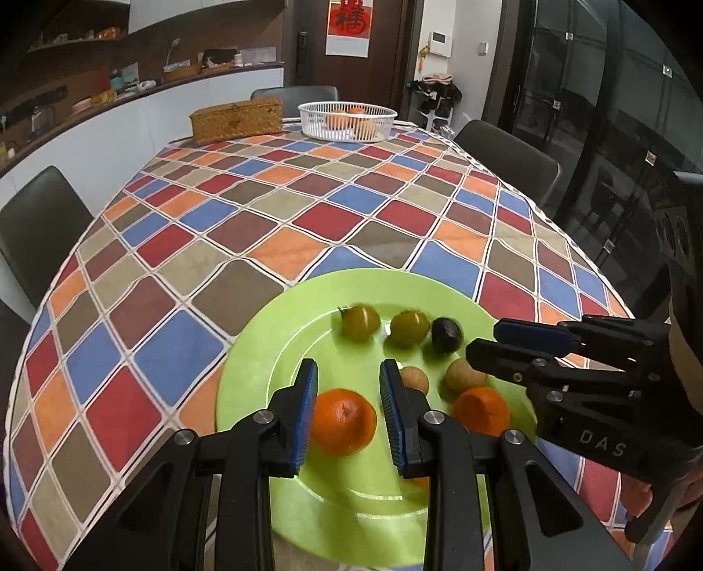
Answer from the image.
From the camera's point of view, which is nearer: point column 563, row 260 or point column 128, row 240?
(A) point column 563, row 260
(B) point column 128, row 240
(B)
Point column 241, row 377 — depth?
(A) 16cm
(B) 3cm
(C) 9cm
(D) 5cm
(A)
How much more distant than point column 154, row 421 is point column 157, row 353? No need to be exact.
4cm
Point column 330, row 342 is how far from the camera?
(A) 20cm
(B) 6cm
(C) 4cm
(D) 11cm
(A)
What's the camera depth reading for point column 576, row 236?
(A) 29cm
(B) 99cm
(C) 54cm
(B)
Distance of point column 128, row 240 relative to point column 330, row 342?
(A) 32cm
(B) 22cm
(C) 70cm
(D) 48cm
(A)
